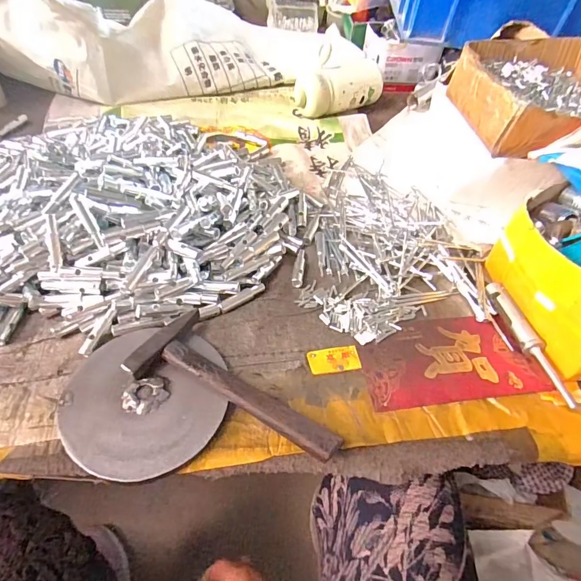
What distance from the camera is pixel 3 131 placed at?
1.864 ft

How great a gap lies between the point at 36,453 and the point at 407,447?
276 millimetres

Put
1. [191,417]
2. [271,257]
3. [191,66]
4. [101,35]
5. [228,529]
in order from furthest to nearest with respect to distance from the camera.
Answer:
1. [228,529]
2. [191,66]
3. [101,35]
4. [271,257]
5. [191,417]

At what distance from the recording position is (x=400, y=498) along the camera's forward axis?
37.0 centimetres

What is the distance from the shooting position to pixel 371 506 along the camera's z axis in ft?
1.24

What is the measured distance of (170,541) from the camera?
0.76m

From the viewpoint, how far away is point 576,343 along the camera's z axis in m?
0.33

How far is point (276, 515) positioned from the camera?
2.538 ft

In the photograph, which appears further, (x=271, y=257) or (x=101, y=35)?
(x=101, y=35)

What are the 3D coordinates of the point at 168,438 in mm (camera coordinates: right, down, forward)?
(-90, 110, 292)

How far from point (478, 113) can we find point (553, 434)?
1.108 ft

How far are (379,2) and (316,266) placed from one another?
646 millimetres

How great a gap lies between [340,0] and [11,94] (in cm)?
61.2

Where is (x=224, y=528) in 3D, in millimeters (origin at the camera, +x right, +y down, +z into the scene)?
(-129, 467, 772)

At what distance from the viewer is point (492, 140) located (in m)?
0.42

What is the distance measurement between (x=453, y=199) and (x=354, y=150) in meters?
0.17

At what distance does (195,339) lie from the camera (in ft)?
1.15

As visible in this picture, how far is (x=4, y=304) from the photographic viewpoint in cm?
36.7

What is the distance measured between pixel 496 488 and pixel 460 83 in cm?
55.6

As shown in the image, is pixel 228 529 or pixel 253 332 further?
pixel 228 529

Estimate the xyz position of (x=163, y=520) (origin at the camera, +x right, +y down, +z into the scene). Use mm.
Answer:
(-251, 454, 778)

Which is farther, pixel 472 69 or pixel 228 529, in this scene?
pixel 228 529

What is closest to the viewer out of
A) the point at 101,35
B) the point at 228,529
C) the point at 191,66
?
the point at 101,35
